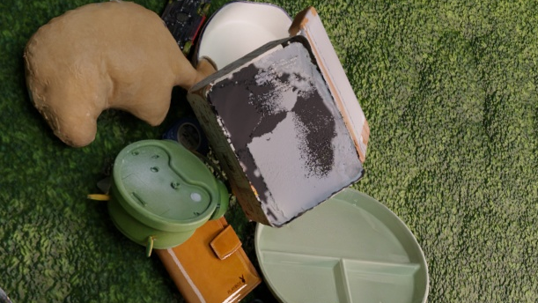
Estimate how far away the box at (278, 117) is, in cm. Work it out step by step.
Opposite edges: (249, 52), (324, 201)
Physical span: about 18.9 cm
Apparent span = sqrt((324 - 249)^2 + (201 - 52)^2) = 167 px
Focal length: about 810 px
Distance from the camera = focal length * physical span / apparent span = 810 * 18.9 / 167 = 91.7 cm
